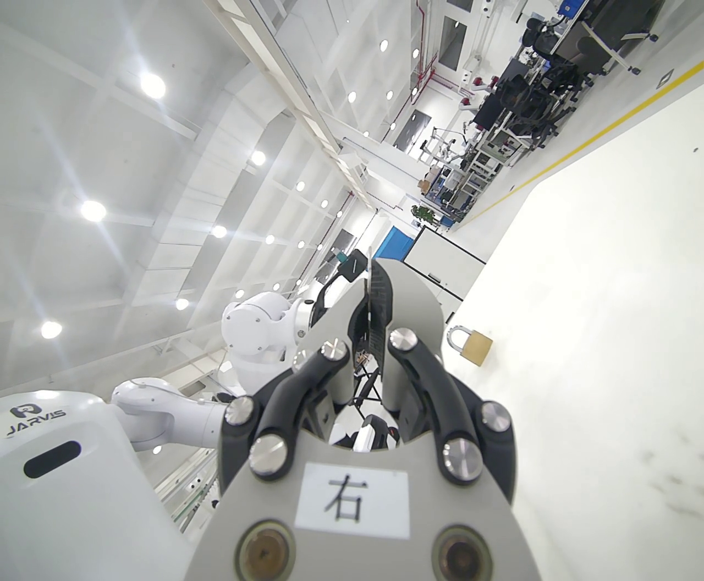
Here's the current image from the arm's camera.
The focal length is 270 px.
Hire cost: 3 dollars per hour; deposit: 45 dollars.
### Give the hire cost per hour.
3 dollars per hour

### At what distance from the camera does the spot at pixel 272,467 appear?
6.0 cm.

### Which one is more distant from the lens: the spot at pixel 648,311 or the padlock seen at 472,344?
The padlock seen at 472,344.

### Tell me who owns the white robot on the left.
I can't tell who owns the robot from the photo.

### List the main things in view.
In view are a robot gripper, a padlock on a white surface, a white robot with arms, black chairs, desks, a plant and ceiling lights.

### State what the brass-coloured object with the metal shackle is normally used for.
It is normally used to lock things such as doors, lockers or gates.

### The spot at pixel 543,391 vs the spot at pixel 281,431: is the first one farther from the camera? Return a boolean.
True

